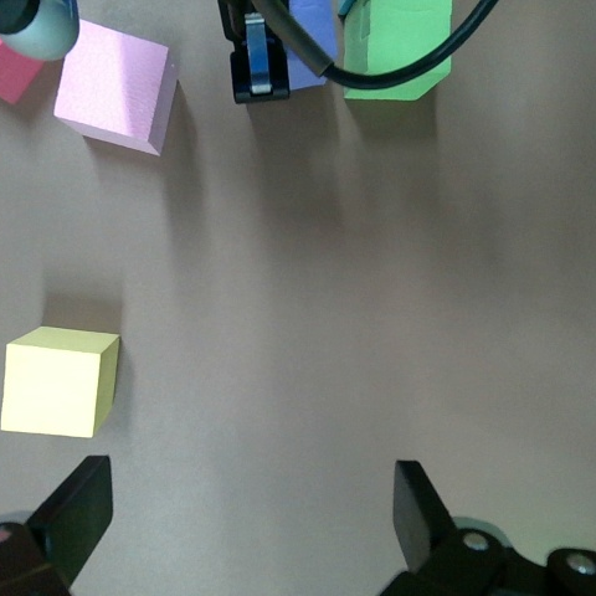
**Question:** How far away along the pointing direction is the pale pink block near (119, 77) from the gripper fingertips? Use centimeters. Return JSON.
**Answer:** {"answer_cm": 15.3}

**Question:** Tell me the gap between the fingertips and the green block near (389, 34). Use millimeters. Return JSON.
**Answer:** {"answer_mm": 299}

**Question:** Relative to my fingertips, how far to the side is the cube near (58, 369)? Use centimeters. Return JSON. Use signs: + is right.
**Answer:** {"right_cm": -14.0}

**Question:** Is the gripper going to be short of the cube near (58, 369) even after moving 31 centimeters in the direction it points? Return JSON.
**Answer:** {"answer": false}

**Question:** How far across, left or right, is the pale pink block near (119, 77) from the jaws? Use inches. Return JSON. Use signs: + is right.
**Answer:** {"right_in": -3.7}

